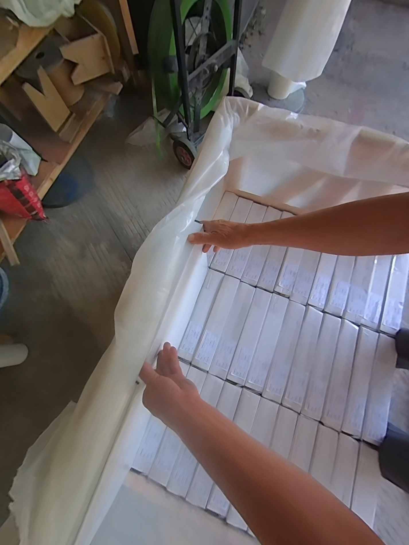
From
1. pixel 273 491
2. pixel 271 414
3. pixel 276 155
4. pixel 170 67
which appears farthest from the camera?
pixel 170 67

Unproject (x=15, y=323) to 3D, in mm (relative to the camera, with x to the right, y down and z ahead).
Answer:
(-1048, 284, 1123)

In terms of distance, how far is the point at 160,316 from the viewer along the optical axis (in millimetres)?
356

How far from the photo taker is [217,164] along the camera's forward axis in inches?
17.33

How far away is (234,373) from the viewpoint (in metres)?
0.641

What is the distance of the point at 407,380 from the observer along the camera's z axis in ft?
3.550

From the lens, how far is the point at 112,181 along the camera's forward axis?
140.9cm

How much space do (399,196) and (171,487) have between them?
0.854 m

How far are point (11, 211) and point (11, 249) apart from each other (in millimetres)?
197

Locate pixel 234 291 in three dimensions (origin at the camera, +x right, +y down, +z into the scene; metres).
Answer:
(0.105, 0.067, 0.717)

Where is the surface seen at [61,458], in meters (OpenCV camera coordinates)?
(-0.214, 0.278, 0.302)

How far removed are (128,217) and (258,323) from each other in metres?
1.046

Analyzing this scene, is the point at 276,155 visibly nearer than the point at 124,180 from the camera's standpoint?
Yes

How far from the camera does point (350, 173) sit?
497 mm

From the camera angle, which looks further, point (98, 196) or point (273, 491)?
point (98, 196)

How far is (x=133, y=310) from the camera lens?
338 millimetres

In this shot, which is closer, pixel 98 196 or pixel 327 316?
pixel 327 316

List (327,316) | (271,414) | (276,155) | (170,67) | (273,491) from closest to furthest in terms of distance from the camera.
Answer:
(273,491) < (276,155) < (271,414) < (327,316) < (170,67)

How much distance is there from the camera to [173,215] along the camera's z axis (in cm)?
37.8

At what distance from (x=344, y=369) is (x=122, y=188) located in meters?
1.530

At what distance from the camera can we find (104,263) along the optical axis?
1.221 meters

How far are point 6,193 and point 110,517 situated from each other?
123.9 cm

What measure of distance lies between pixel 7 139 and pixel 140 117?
996 millimetres
